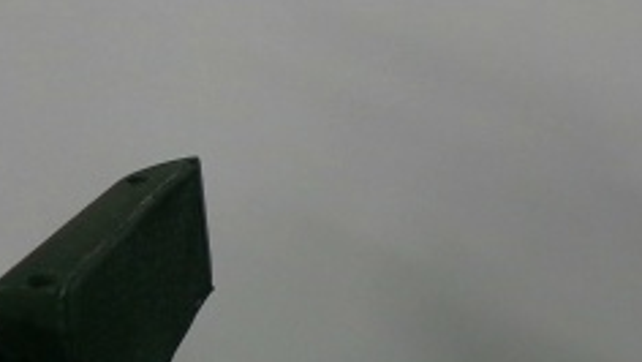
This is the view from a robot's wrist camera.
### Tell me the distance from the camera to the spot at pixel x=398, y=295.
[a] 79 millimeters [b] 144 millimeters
[b] 144 millimeters

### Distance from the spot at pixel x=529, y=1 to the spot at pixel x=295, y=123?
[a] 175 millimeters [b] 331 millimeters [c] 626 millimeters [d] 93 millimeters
[d] 93 millimeters

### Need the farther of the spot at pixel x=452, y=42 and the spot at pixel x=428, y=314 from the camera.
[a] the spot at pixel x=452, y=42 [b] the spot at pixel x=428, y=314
[a] the spot at pixel x=452, y=42

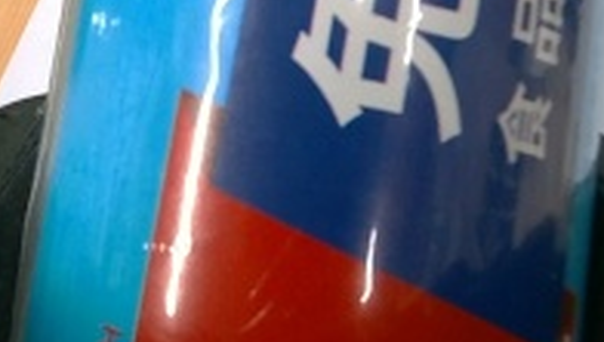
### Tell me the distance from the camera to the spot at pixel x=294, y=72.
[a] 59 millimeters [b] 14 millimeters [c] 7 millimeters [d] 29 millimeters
[a] 59 millimeters

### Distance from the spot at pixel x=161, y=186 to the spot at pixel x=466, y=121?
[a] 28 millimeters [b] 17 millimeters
[a] 28 millimeters

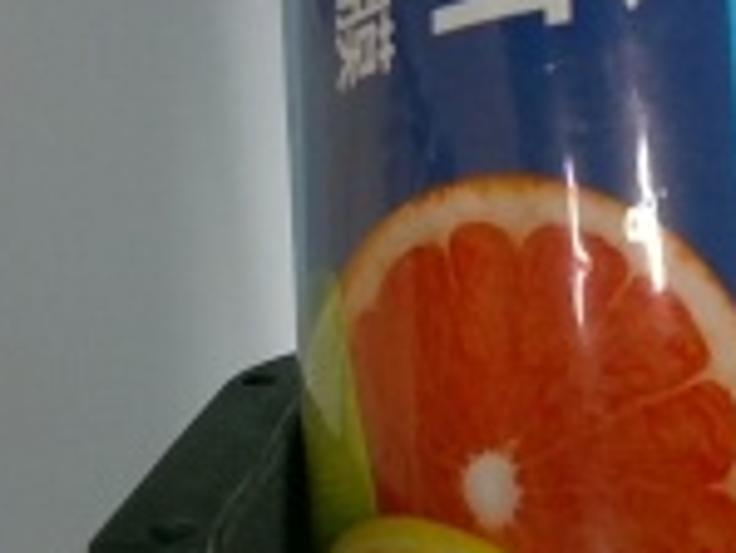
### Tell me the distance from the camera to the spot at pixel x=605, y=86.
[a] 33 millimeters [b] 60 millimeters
[b] 60 millimeters

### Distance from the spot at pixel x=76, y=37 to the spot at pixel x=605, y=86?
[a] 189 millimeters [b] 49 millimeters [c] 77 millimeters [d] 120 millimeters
[a] 189 millimeters

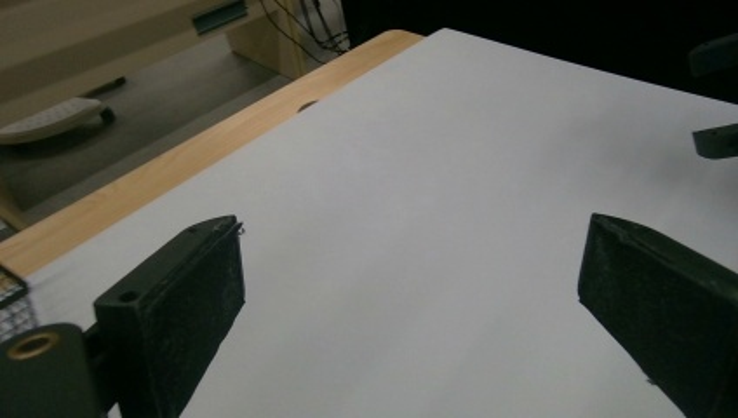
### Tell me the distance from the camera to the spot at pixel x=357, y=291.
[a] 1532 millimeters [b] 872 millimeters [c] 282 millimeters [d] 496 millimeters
[c] 282 millimeters

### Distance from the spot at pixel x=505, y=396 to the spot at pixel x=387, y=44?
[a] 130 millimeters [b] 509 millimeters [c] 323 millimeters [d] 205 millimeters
[b] 509 millimeters

